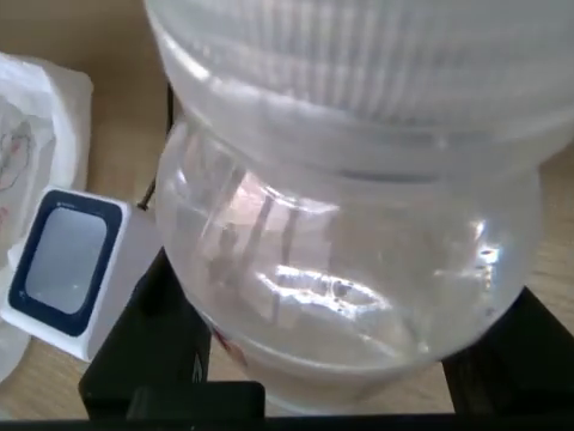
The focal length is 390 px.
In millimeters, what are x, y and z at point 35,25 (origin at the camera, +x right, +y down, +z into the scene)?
(-358, -270, 541)

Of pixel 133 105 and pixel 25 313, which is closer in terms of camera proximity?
pixel 25 313

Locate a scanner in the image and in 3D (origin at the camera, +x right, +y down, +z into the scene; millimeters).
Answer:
(68, 266), at (-148, 34, 260)

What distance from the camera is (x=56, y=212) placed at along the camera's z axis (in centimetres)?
27.6

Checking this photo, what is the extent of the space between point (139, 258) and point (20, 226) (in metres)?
0.204

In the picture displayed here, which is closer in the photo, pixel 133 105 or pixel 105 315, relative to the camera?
pixel 105 315

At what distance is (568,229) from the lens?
0.229m

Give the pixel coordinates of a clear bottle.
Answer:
[352, 240]

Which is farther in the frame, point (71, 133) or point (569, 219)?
point (71, 133)

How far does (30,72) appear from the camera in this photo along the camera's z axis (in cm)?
36.6

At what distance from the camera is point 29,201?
389 mm

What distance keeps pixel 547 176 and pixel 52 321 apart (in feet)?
1.082

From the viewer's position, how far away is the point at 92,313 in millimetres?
241

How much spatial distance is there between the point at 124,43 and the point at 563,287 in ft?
1.587

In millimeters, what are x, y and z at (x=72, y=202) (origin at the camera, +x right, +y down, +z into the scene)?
(-152, -9, 271)

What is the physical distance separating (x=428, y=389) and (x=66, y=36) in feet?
1.873

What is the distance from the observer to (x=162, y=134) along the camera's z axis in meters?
0.369

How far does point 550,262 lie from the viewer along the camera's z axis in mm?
225

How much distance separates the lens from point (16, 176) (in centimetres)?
41.2
